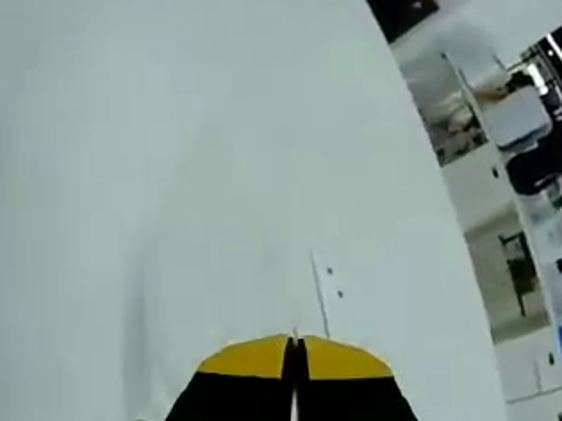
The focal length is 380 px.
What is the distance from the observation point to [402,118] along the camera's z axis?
939 millimetres

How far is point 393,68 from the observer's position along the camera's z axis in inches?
42.80

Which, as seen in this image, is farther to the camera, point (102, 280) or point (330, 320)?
point (330, 320)

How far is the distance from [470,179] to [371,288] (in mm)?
2156

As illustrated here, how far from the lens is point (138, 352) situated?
11.11 inches

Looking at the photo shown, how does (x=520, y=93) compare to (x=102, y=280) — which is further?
(x=520, y=93)

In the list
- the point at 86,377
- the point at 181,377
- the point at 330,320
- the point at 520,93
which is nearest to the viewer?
the point at 86,377

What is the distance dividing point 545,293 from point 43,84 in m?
2.499

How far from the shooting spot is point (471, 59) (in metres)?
2.433

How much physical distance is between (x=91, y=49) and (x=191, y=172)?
0.179m

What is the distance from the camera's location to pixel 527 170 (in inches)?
86.06

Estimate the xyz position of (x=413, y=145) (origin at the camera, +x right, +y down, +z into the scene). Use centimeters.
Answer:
(33.8, -16.1, 91.4)

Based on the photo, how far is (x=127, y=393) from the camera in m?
0.260

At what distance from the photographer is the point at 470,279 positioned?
85.3 cm

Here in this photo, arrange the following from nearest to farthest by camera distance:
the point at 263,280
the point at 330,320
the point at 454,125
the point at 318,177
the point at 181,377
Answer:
1. the point at 181,377
2. the point at 263,280
3. the point at 330,320
4. the point at 318,177
5. the point at 454,125

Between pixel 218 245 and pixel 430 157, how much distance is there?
792 millimetres

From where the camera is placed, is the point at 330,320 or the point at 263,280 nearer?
the point at 263,280

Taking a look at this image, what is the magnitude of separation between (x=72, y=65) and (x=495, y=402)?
3.391ft

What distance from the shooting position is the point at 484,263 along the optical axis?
12.786 feet

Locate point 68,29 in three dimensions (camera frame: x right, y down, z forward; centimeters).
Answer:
(-23.6, -18.8, 32.9)

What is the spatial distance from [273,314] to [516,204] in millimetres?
2227

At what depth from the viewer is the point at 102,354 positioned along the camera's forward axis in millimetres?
260

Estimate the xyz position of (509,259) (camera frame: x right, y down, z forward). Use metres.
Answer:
(3.055, 0.765, 4.417)
